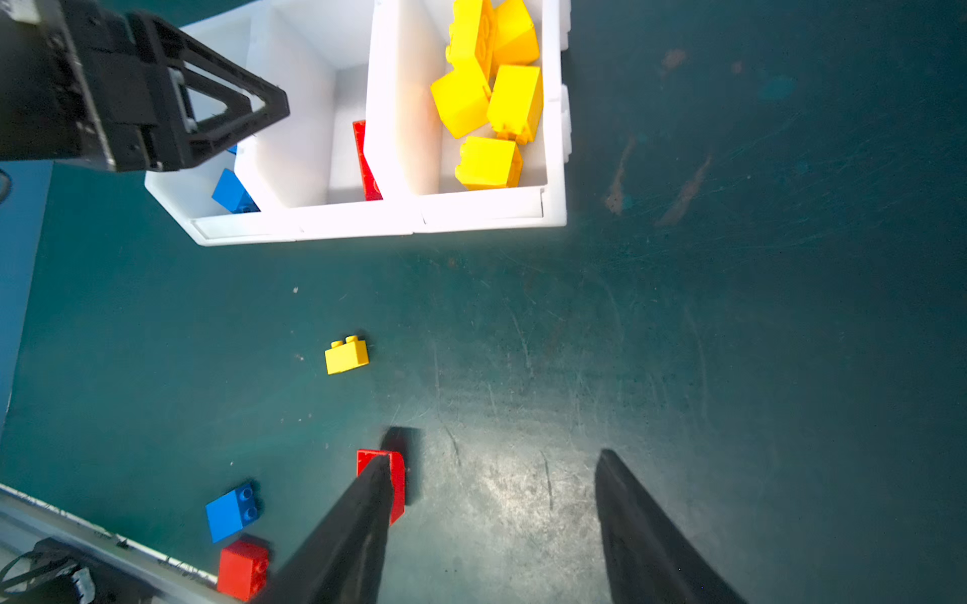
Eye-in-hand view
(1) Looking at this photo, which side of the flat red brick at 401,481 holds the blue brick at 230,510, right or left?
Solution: Left
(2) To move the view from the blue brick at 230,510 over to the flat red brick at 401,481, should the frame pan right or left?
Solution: Right
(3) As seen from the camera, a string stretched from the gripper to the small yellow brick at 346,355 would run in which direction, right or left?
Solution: Left
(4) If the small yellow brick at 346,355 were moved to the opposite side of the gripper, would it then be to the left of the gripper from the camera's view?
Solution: No
